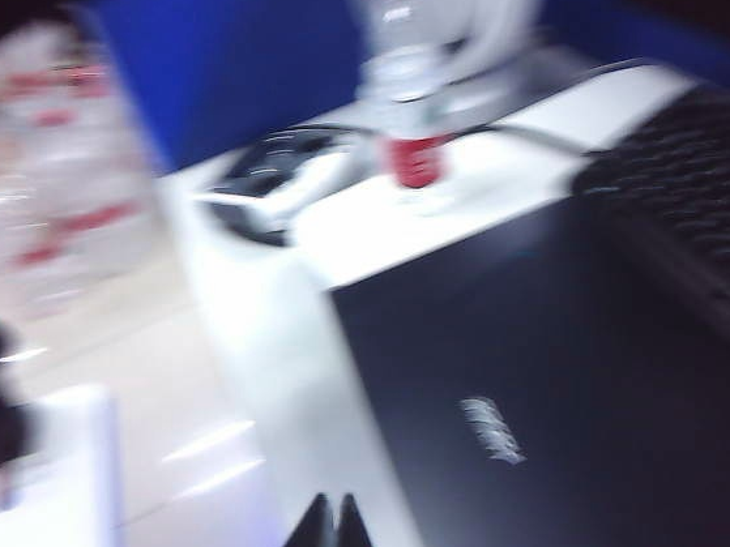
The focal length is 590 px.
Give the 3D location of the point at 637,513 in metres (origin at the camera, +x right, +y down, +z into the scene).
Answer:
(0.151, 0.133, 0.325)

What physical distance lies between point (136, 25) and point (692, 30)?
0.550 m

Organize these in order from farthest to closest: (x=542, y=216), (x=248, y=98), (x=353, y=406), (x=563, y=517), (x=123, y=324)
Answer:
(x=248, y=98), (x=123, y=324), (x=542, y=216), (x=353, y=406), (x=563, y=517)

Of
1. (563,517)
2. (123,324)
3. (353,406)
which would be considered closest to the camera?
(563,517)

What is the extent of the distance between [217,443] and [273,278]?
5.98 inches

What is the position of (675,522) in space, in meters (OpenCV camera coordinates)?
(0.168, 0.135, 0.317)

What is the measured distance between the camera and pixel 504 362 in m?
0.414

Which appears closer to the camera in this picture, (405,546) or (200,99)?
(405,546)

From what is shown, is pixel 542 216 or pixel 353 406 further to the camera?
pixel 542 216

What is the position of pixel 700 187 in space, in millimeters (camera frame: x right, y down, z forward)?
(272, -70, 473)

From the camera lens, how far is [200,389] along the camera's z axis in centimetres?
53.2

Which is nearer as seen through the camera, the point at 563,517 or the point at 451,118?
the point at 563,517

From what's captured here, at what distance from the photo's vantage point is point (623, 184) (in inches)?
20.11

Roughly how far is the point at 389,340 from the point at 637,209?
0.775ft

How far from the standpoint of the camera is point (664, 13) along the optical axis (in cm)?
48.6

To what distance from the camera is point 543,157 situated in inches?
23.53

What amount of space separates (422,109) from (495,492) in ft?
1.016

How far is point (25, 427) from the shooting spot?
1.691ft

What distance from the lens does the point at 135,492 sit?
1.558 ft

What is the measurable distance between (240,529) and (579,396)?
0.827ft

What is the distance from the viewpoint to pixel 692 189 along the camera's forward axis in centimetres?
47.5

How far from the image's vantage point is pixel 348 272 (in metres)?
0.535

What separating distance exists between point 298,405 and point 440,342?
11.5cm
